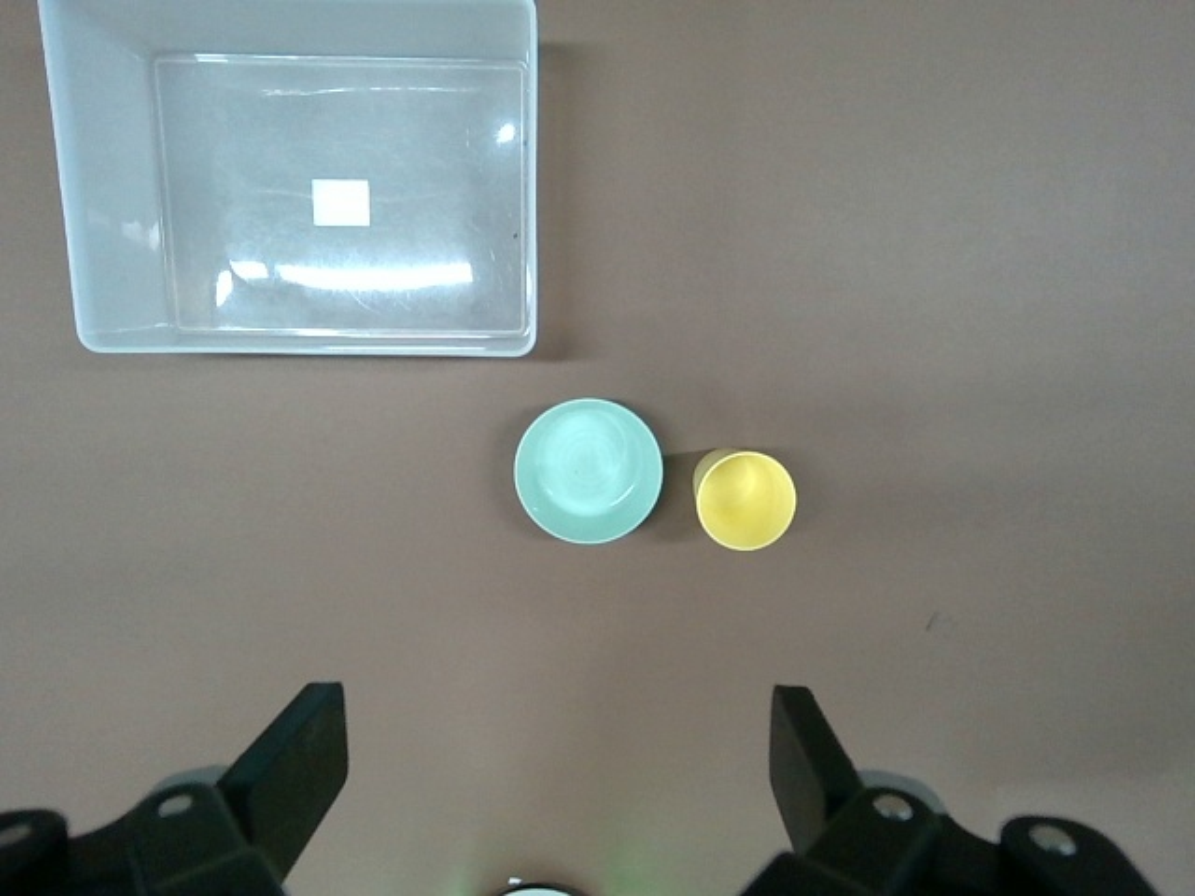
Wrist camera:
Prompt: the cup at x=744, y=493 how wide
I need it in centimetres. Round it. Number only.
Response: 8

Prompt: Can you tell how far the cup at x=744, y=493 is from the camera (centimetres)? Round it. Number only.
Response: 60

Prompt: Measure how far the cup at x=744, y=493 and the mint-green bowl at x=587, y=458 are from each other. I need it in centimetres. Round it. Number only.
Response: 14

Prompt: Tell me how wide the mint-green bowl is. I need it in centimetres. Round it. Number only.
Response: 12

